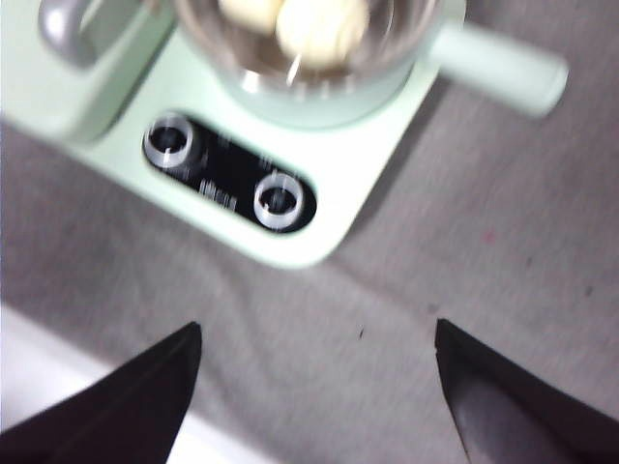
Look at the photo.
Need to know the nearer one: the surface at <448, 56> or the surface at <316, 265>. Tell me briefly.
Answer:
The surface at <448, 56> sits closer.
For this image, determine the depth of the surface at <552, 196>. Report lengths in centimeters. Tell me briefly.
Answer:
About 36 cm.
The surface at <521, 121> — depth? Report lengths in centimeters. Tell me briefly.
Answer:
36 cm, roughly.
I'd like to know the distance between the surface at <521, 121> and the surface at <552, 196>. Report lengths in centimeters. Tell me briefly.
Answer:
That's roughly 7 cm.
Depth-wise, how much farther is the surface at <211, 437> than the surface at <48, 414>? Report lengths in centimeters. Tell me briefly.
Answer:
By about 27 cm.
